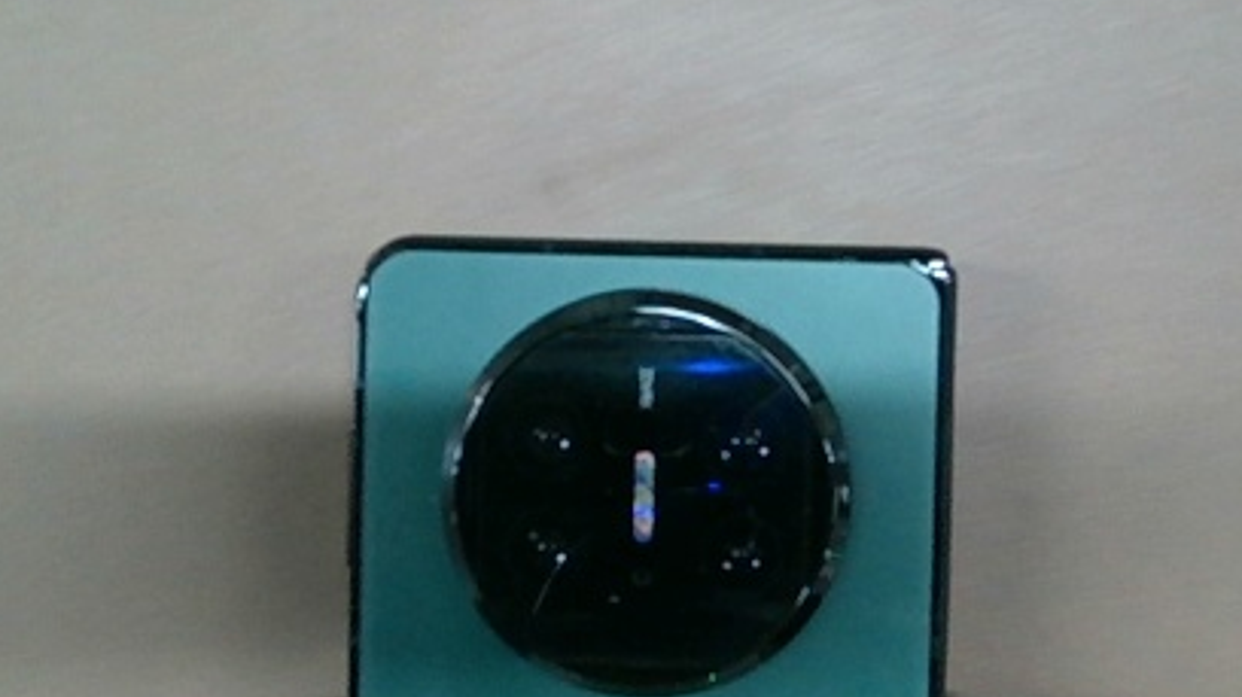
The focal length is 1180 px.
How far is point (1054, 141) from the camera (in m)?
0.15
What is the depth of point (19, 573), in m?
0.14
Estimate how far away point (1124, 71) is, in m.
0.15
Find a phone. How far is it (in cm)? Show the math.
Location: (652, 476)
Edge pixels: (355, 629), (943, 642)
Apparent size = sqrt((943 - 355)^2 + (642 - 629)^2) = 588 px
True size: about 6.7 cm
Depth = focal length * true size / apparent size = 1180 * 6.7 / 588 = 13.4 cm
